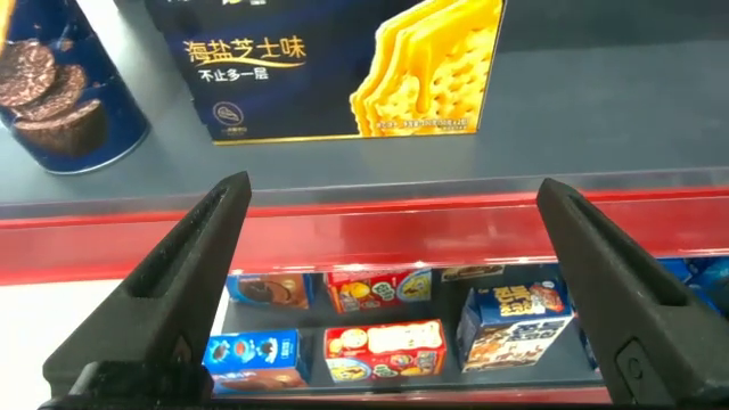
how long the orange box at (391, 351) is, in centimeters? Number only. 14.7
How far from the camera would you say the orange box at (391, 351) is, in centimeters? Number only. 45.2
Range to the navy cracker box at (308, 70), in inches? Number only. 7.2
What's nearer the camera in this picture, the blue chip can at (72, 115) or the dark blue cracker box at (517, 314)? blue chip can
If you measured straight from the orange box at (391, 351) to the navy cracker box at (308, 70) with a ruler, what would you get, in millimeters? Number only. 366
